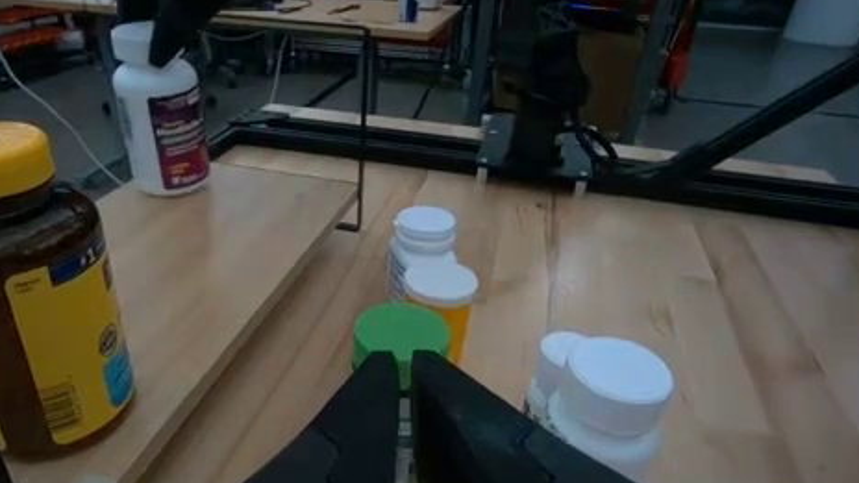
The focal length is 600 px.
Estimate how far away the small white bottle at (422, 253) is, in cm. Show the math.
True span ≈ 4.3 cm
Edge pixels: (389, 253), (454, 253)
Apparent span = 454 − 389 = 65 px
Distance = focal length × true span ÷ apparent span = 600 × 4.3 ÷ 65 = 39.7 cm
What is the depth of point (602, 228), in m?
0.589
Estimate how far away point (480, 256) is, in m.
0.534
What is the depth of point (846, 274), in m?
0.527
